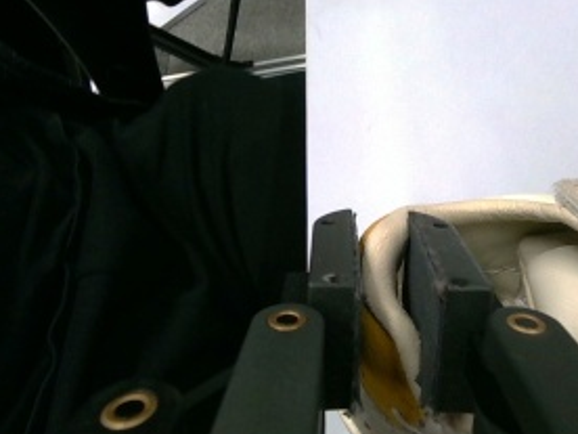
Operator: How far does the camera sit from the surface at x=160, y=210? Measure in cm. Answer in JSON.
Robot: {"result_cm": 31.4}
Operator: Give me the direct distance from the surface at x=160, y=210 to the surface at x=264, y=158. Measure in cm. Answer in JSON.
Robot: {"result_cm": 8.0}
Operator: I'd like the distance from the camera to the surface at x=384, y=160. Measure in cm. Answer in JSON.
Robot: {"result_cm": 21.6}
Operator: How far into the scene is the surface at x=61, y=87, counting from the camera? Measure in cm. Answer in JSON.
Robot: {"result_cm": 34.2}
